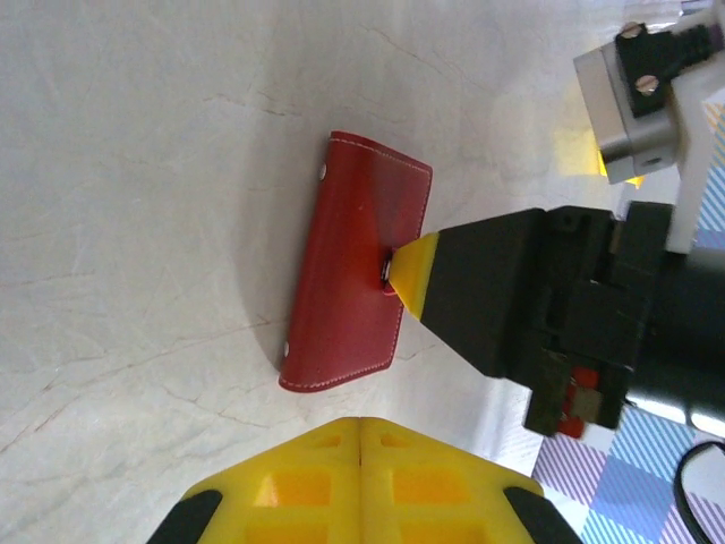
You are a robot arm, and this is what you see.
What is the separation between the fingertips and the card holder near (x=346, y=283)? 10.2 cm
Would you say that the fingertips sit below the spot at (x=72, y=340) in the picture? yes
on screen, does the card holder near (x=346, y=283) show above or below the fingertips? above
